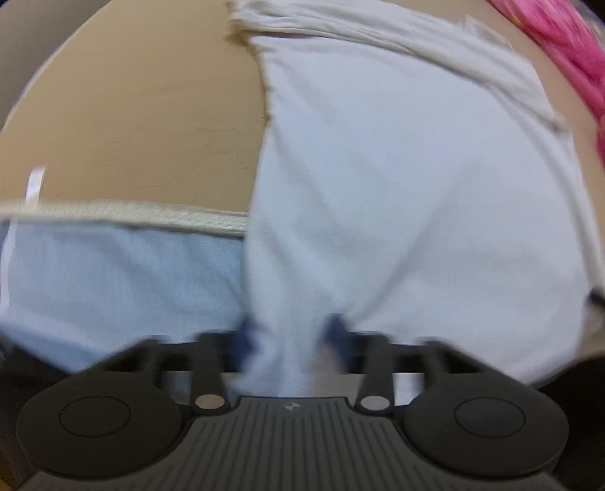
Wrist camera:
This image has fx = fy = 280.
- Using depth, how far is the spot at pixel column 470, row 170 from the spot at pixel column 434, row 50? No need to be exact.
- ~19 centimeters
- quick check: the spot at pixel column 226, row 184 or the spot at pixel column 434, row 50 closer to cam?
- the spot at pixel column 226, row 184
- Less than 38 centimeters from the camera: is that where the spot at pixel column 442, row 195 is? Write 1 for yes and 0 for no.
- 1
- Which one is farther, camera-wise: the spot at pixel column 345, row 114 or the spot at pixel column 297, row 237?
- the spot at pixel column 345, row 114
